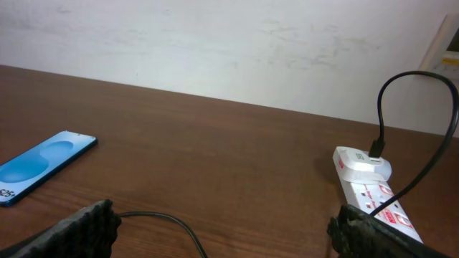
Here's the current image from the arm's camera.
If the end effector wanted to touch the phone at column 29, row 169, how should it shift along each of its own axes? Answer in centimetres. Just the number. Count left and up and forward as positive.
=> (+28.0, -11.7, +19.7)
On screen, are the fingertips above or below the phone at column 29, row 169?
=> Below
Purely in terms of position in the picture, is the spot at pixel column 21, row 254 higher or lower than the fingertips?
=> Lower
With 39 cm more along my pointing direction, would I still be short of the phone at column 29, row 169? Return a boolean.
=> False
